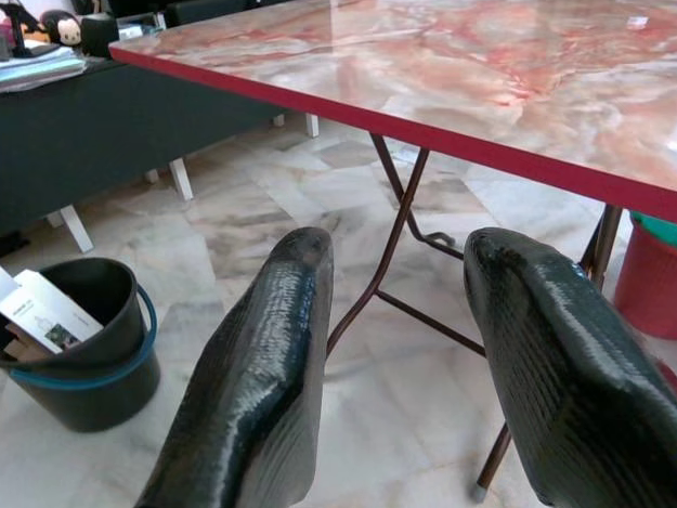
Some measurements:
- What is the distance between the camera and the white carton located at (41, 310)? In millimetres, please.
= 897
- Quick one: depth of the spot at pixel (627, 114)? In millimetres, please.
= 300
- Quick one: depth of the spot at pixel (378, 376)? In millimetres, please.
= 1007
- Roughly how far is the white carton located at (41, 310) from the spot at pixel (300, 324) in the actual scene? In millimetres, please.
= 1035
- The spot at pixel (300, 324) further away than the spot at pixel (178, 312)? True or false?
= False.
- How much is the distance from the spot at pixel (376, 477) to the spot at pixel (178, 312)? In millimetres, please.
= 678
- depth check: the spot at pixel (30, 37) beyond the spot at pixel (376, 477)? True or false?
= True.
